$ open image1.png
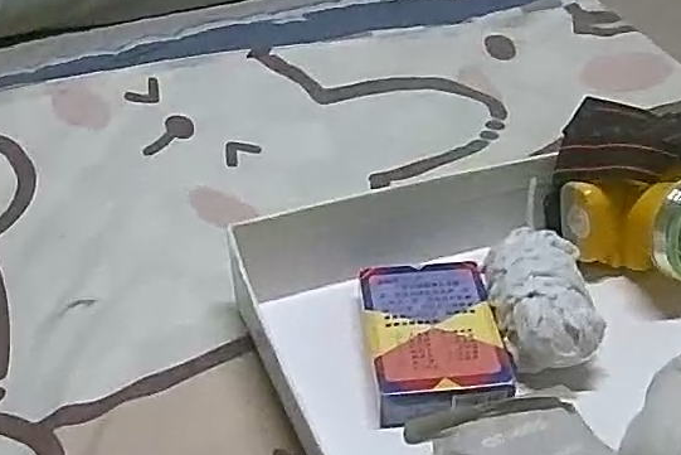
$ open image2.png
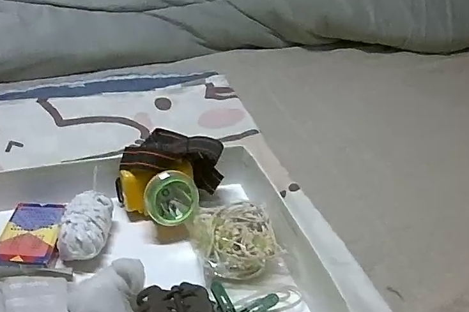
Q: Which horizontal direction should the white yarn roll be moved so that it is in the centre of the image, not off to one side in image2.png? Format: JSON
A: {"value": "right"}
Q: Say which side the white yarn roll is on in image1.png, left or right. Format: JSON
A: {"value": "right"}
